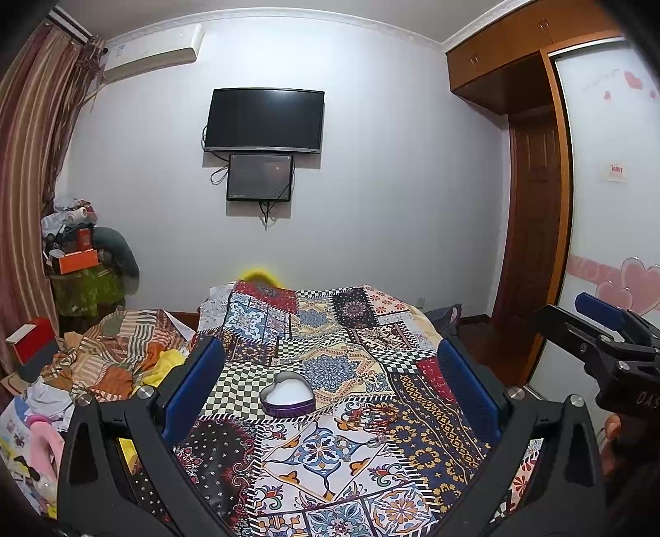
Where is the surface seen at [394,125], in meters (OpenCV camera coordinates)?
(0.444, -0.983, 1.547)

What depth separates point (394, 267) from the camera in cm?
178.7

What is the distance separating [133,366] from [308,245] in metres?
1.230

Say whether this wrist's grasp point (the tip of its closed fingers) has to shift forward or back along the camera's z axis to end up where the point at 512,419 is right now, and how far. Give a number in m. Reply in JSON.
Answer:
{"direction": "back", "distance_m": 0.081}

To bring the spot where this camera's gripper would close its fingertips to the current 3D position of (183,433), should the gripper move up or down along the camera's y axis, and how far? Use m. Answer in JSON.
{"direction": "down", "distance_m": 0.024}

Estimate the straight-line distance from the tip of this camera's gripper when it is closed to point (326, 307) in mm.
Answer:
862

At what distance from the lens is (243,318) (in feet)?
2.367

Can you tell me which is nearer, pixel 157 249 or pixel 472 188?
pixel 157 249

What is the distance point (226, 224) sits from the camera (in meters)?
1.482

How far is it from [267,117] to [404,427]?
63.10 inches

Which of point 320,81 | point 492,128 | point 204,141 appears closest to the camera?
point 204,141

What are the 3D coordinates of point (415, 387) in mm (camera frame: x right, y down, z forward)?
(170, 244, 448)

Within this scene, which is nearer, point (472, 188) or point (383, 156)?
point (383, 156)

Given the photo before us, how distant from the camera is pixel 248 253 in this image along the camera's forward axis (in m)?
1.556

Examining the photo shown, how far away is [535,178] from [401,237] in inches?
51.19

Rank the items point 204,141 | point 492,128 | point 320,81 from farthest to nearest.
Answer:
point 492,128, point 320,81, point 204,141

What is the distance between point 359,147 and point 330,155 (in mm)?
206

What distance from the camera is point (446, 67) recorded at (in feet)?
4.914

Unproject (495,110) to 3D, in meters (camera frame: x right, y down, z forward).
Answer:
(1.516, -1.428, 1.640)

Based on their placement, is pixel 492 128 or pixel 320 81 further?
pixel 492 128

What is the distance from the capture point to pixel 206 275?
1.521m

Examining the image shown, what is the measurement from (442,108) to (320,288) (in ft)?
5.538

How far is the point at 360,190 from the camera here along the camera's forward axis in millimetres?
1609

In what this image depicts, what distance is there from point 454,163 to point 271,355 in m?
1.870

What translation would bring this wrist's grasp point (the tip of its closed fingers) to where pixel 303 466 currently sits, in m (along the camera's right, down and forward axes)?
(-0.035, 0.222, 0.120)

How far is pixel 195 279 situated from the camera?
1.509 m

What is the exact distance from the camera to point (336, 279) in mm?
1719
